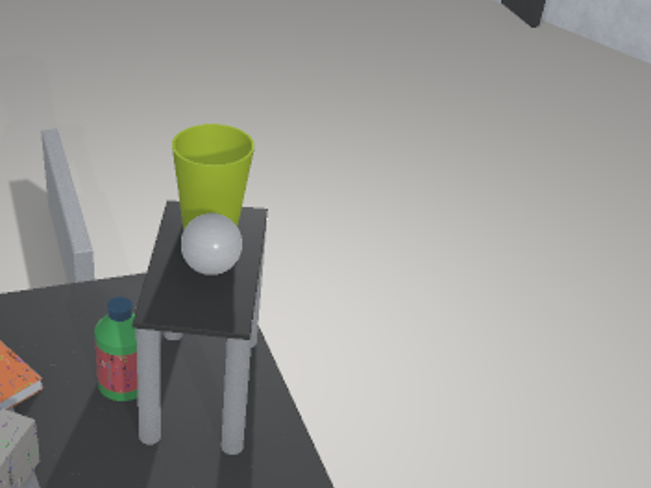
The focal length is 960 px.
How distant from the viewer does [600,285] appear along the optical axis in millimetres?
2702

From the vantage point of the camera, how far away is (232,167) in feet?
3.395

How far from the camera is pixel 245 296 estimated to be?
1.027 metres

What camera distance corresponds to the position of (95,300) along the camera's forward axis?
129.7 centimetres

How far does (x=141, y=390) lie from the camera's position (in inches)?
41.27

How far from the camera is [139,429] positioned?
42.99 inches
